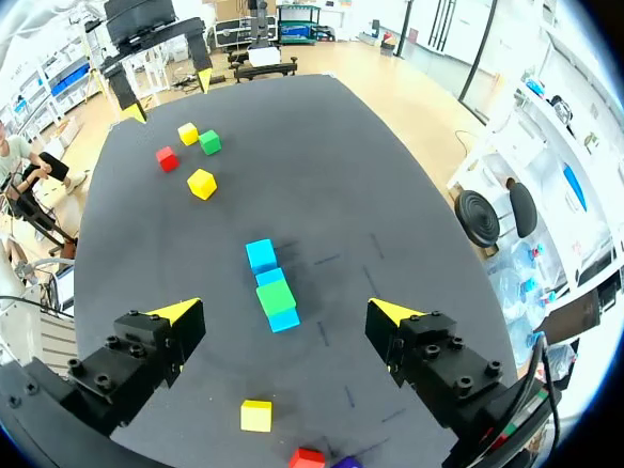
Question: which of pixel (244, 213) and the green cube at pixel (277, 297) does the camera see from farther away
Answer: pixel (244, 213)

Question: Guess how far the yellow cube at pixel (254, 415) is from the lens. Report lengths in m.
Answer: The depth is 0.170 m.

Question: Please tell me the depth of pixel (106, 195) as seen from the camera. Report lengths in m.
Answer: The depth is 0.297 m.

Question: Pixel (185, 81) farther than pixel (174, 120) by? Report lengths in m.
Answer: My estimate is 1.419 m.

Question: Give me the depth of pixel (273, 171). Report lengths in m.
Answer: Approximately 0.353 m.

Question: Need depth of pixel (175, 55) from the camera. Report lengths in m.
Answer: Pixel (175, 55) sits about 2.176 m away.

